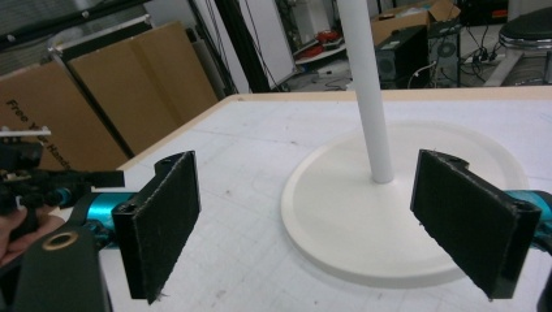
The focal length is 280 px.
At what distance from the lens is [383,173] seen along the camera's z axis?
260 millimetres

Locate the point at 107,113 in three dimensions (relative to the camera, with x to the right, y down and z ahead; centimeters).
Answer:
(-108.1, -27.1, 180.9)

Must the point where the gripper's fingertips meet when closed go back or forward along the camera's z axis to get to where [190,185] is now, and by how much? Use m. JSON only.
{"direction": "back", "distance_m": 0.019}

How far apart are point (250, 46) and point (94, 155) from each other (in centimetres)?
121.4

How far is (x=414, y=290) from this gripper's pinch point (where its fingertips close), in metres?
0.14

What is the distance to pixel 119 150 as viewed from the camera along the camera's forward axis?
6.167 feet

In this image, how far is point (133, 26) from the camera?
77.06 inches

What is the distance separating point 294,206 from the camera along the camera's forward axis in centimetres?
28.1

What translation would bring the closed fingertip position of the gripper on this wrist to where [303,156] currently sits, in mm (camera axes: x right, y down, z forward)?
(29, -5, 262)

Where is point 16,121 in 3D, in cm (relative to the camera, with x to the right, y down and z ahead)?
(-144.0, -19.0, 156.1)

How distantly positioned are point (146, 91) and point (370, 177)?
1.97 m

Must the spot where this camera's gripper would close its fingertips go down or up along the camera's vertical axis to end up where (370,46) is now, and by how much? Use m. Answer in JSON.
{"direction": "up", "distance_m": 0.086}

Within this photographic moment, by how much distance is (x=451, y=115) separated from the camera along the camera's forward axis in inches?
13.22

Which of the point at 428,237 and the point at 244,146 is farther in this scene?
the point at 244,146

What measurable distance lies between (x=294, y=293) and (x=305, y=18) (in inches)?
121.69

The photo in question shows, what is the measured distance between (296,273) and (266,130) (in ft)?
0.96

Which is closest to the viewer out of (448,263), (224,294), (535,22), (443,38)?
(448,263)

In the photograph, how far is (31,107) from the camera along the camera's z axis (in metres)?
1.60

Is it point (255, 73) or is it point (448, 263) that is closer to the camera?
point (448, 263)

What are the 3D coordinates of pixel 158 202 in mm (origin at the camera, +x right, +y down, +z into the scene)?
(-30, 12, 73)

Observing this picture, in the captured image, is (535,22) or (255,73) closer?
(535,22)

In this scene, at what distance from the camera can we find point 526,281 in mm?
170

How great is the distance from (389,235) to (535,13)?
4.182ft

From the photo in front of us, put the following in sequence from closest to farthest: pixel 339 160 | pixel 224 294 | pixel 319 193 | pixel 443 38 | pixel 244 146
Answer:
pixel 224 294 < pixel 319 193 < pixel 339 160 < pixel 244 146 < pixel 443 38

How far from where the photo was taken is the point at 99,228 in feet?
0.22

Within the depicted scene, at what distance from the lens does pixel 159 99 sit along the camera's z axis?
6.525ft
